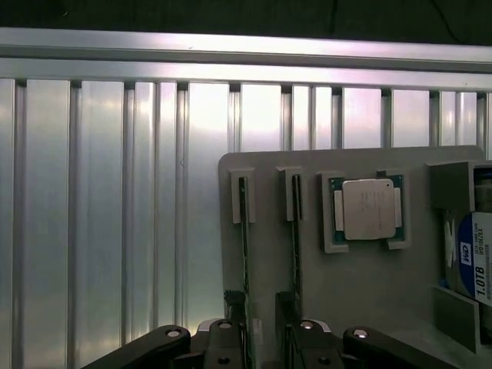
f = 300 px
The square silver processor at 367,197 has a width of 38 mm.
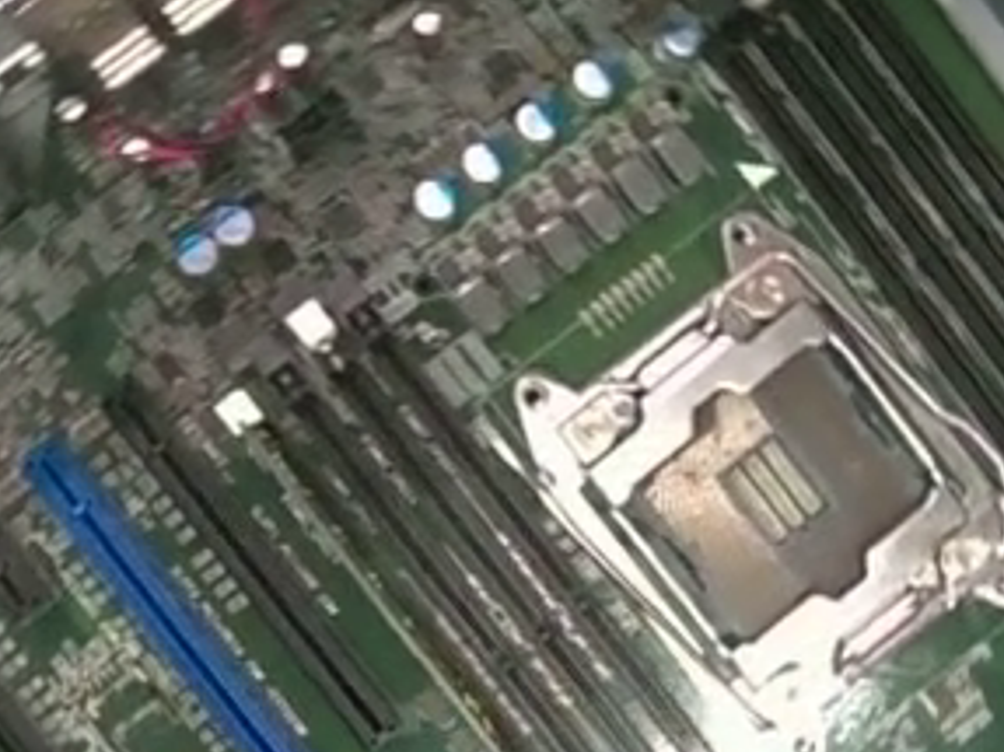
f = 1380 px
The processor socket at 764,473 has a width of 77 mm.
